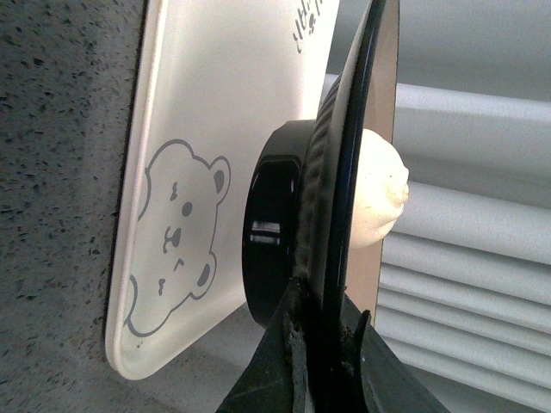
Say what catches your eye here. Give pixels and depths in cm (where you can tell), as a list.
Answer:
- plate [345,172]: 7.2 cm
- cream tray [215,104]
- cream-white bun [380,191]: 14.7 cm

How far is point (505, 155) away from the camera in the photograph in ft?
1.149

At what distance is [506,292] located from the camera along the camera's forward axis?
337mm

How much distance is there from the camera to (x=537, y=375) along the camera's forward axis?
349 millimetres

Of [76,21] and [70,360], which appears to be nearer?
[76,21]

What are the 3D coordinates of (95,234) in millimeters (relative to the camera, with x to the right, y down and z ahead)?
(-78, 10, 147)

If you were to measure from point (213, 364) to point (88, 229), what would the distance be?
0.719ft

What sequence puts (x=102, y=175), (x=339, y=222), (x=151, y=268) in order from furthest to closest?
(x=151, y=268), (x=102, y=175), (x=339, y=222)

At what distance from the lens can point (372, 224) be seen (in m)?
0.150

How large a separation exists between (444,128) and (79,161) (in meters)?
0.351

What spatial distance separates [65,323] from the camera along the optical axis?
0.464 feet

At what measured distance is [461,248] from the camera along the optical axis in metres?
0.354

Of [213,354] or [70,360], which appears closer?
[70,360]

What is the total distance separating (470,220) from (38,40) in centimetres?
36.7

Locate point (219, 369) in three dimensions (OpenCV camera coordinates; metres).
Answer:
(-0.054, 0.154, 0.330)

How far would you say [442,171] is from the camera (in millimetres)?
391

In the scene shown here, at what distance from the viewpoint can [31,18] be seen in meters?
0.105

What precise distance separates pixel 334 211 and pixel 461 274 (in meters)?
0.338
